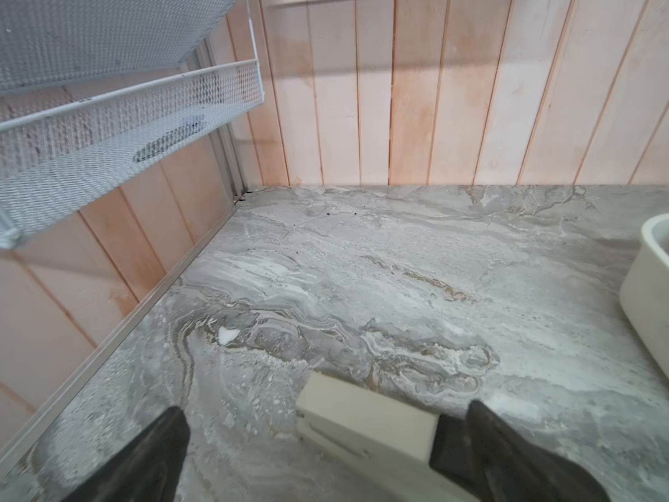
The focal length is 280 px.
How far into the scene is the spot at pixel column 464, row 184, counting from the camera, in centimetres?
47 centimetres
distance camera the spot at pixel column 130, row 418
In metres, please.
0.20 metres
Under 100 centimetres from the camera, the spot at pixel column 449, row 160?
Yes
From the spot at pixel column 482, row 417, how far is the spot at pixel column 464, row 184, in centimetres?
44 centimetres
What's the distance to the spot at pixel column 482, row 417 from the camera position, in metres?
0.09 metres
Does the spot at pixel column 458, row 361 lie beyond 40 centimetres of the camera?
No
